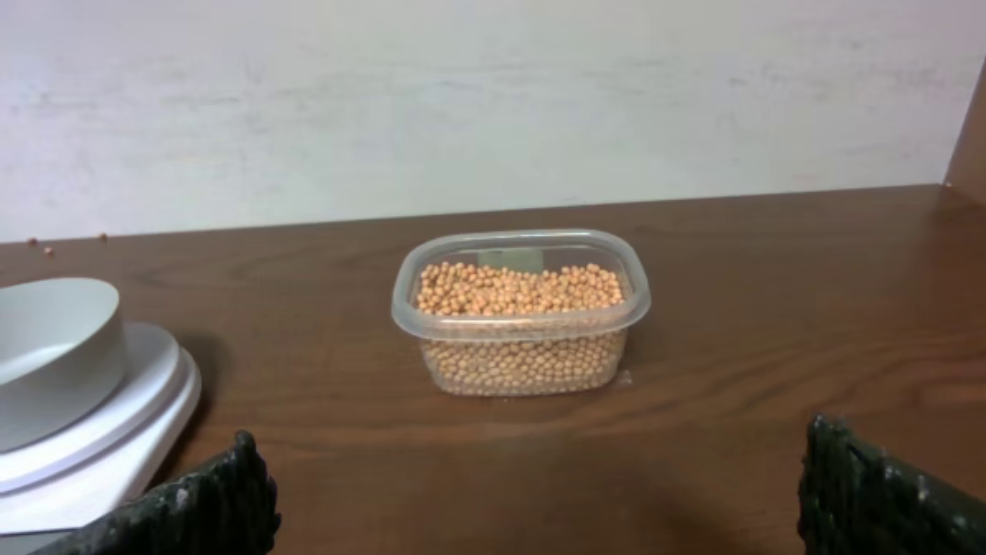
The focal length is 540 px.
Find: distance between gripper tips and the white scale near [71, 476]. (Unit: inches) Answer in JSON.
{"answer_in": 12.0}
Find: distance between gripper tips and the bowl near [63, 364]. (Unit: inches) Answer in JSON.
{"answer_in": 11.4}
